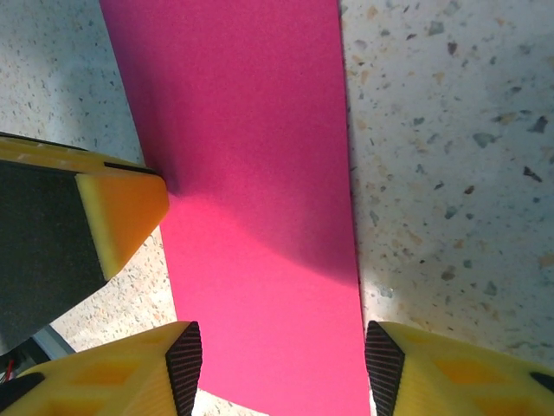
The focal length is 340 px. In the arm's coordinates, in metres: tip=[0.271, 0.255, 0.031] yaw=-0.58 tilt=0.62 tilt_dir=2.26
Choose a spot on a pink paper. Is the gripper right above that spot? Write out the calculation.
Pink paper: at (234, 82)
Where the gripper would land: (324, 298)
Offset right in the picture ≈ -0.034 m
Offset up in the picture ≈ 0.069 m
Picture right, in the arm's axes = (cos(yaw), sin(yaw)) = (cos(-0.58), sin(-0.58)) = (0.836, -0.548)
Picture up, in the arm's axes = (-sin(yaw), cos(yaw)) = (0.548, 0.836)
Move = offset right * picture right + offset up * picture up = -0.034 * (0.836, -0.548) + 0.069 * (0.548, 0.836) = (0.009, 0.076) m
New position = tip + move = (0.271, 0.255) + (0.009, 0.076) = (0.280, 0.331) m
Length of the move = sqrt(0.009^2 + 0.076^2) = 0.077 m
Lined up (within 0.02 m)? 0.077 >= 0.02, so no
